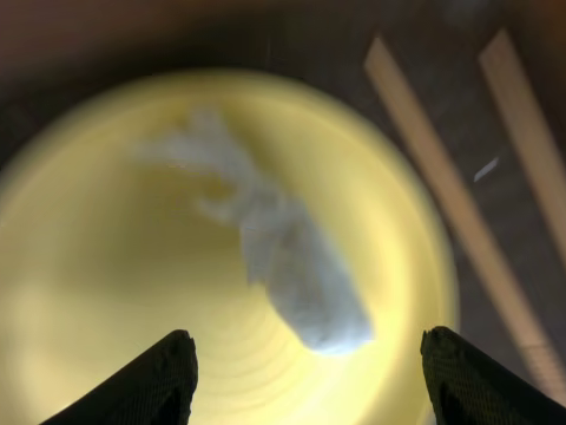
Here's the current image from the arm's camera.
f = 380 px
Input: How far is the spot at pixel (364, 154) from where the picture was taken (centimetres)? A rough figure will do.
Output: 17cm
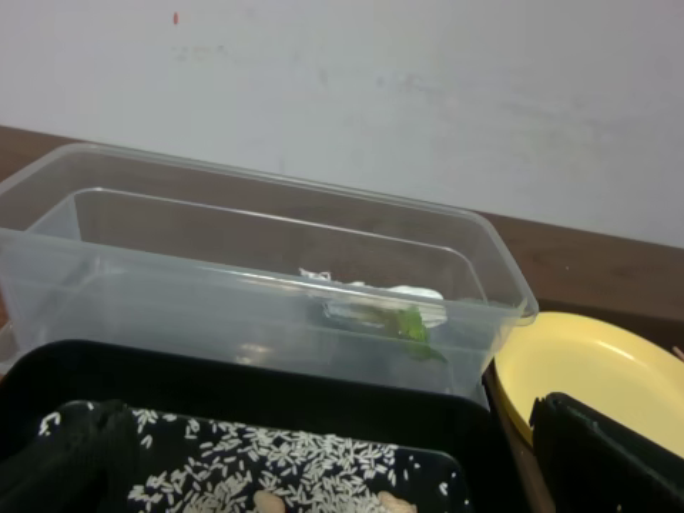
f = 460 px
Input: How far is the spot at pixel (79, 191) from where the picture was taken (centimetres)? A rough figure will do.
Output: 32cm
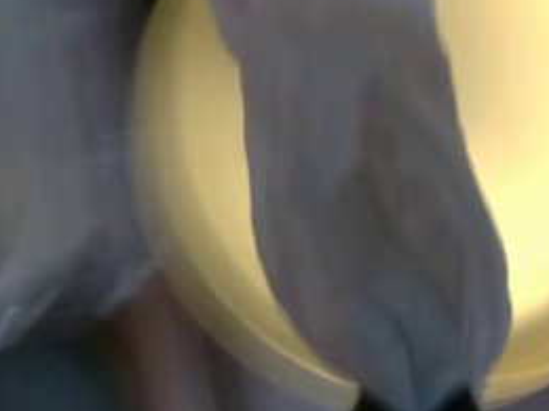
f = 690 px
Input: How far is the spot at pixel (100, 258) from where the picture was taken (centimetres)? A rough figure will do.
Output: 23cm
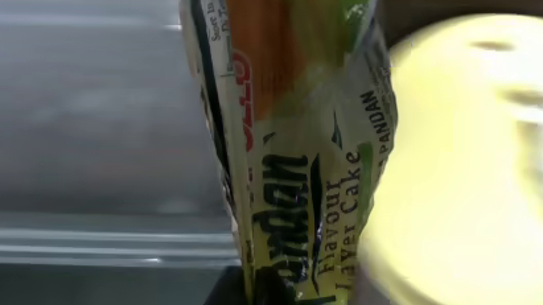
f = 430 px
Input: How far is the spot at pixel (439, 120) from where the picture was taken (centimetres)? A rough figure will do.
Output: 26cm
